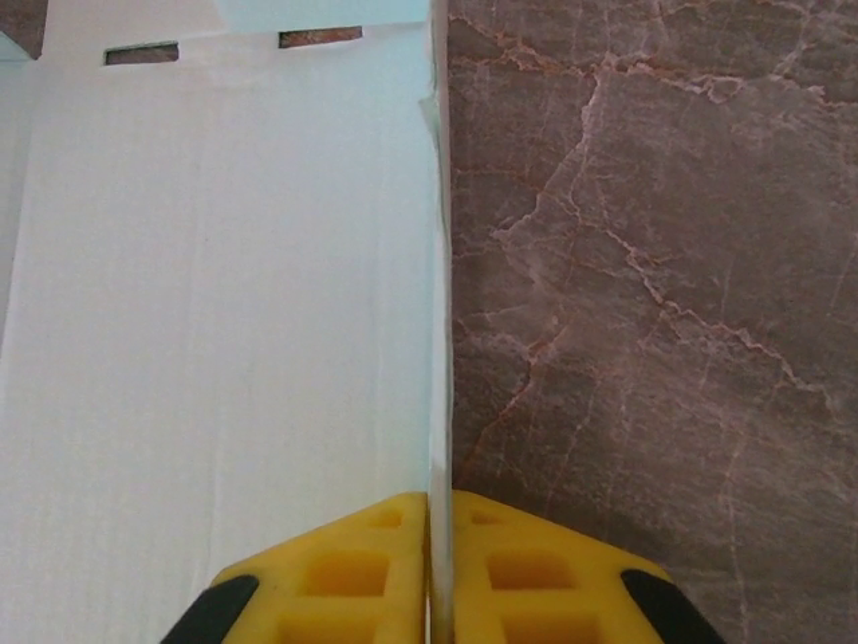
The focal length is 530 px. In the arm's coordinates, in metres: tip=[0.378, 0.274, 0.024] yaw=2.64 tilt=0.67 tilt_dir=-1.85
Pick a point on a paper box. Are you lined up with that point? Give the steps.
Paper box: pixel (224, 362)
Going straight down, the gripper lands at: (440, 511)
Offset right in the image ~ -0.044 m
Offset up in the image ~ 0.028 m
Image right, in the arm's axes = (cos(yaw), sin(yaw)) = (cos(2.64), sin(2.64)) = (-0.877, 0.481)
Image up, in the arm's axes = (-sin(yaw), cos(yaw)) = (-0.481, -0.877)
Move = offset right * image right + offset up * image up = -0.044 * (-0.877, 0.481) + 0.028 * (-0.481, -0.877) = (0.025, -0.046) m
Goal = tip + move = (0.378, 0.274) + (0.025, -0.046) = (0.403, 0.228) m
Length of the move = sqrt(0.025**2 + (-0.046)**2) = 0.052 m
Lined up (within 0.02 m)? 0.052 >= 0.02, so no
